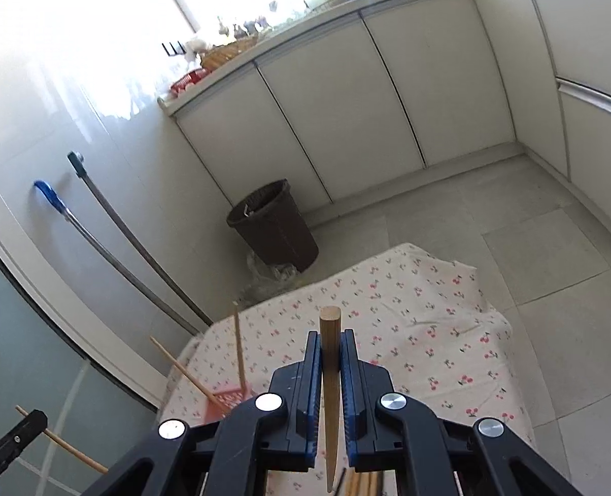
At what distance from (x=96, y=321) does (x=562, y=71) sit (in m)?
1.182

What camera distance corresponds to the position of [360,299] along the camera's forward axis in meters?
0.508

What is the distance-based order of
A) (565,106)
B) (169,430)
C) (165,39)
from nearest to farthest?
(169,430) → (565,106) → (165,39)

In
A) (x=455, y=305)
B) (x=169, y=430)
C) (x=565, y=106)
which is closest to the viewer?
(x=169, y=430)

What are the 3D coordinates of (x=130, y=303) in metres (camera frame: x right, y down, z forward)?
(-0.467, 0.138, 0.726)

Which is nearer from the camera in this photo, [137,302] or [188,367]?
[188,367]

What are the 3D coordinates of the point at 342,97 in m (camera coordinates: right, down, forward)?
(0.122, -0.532, 1.005)

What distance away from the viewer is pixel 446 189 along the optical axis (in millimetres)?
1109

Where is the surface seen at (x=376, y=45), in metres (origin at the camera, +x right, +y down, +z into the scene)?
(0.223, -0.685, 0.874)

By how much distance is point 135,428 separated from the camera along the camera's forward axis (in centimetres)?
50.0

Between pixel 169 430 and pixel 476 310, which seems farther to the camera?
pixel 476 310

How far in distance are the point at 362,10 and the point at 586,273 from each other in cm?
102.8

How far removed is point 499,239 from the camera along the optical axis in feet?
2.569

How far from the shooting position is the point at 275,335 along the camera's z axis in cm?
54.4

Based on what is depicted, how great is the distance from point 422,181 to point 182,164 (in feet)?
3.078

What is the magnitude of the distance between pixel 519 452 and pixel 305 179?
47.90 inches

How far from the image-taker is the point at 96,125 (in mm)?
756

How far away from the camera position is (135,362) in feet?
1.848

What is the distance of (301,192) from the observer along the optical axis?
1.262m

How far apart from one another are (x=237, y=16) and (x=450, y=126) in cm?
126.0

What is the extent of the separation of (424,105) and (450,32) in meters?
0.300

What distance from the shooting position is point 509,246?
0.743m
